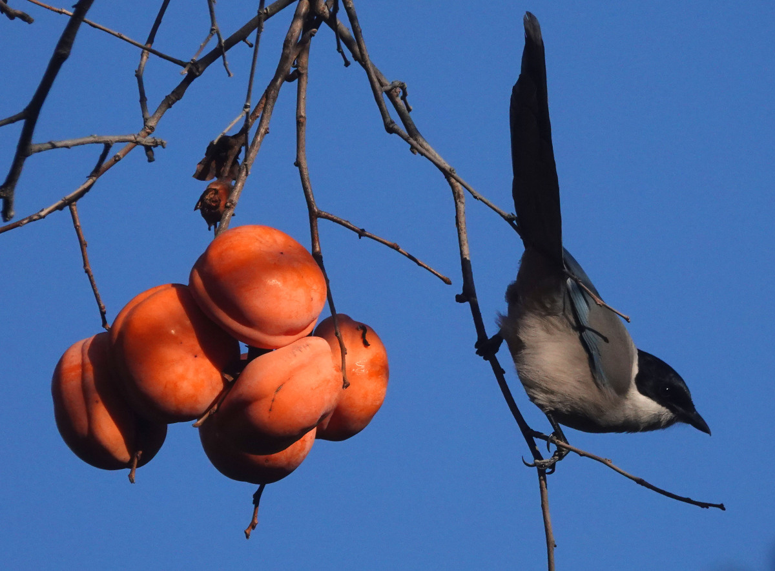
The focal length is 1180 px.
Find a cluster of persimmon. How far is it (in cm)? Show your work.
Location: (212, 367)
Opposite edges: (53, 402), (374, 332)
Size in the image = √((374 − 53)² + (402 − 332)²) = 329 px
Actual size ≈ 17.7 cm
Distance = focal length × actual size / size in the image = 1180 × 17.7 / 329 = 63.5 cm
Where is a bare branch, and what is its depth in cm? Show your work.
Location: (310, 195)
Opposite edges: (301, 49), (343, 385)
Size in the image = √((343 − 301)² + (385 − 49)²) = 339 px
Actual size ≈ 20.6 cm
Distance = focal length × actual size / size in the image = 1180 × 20.6 / 339 = 71.7 cm
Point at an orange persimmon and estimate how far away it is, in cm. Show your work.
Location: (170, 354)
Opposite edges: (150, 290), (190, 418)
Size in the image = √((190 − 150)² + (418 − 290)²) = 134 px
Actual size ≈ 7.1 cm
Distance = focal length × actual size / size in the image = 1180 × 7.1 / 134 = 62.5 cm
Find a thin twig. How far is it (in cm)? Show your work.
Location: (493, 360)
Opposite edges: (446, 179), (551, 570)
Size in the image = √((551 − 446)² + (570 − 179)²) = 405 px
Actual size ≈ 27.0 cm
Distance = focal length × actual size / size in the image = 1180 × 27.0 / 405 = 78.7 cm
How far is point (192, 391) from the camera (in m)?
0.62
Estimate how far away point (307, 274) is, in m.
0.65
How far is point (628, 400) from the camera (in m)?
1.12
